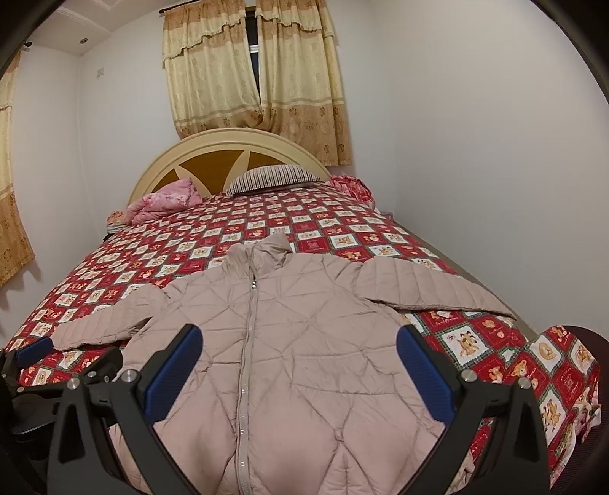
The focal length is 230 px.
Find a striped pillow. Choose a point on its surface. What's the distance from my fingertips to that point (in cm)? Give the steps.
Where the fingertips would meet: at (299, 324), depth ≈ 12.9 cm
Striped pillow: at (271, 176), depth ≈ 153.0 cm
Forward = object depth − fingertip depth = 153.0 − 12.9 = 140.1 cm
Right of the fingertips ≈ -17.9 cm
Down from the fingertips ≈ -61.3 cm
Total distance = √(forward² + right² + down²) = √(140.1² + (-17.9)² + (-61.3)²) = 154.0 cm
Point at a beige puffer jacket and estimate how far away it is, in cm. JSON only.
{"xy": [299, 397], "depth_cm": 24.7}
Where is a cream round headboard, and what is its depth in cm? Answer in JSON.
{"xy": [214, 157], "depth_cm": 169.3}
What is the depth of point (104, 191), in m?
1.630
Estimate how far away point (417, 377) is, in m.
0.085
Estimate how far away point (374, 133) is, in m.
1.821
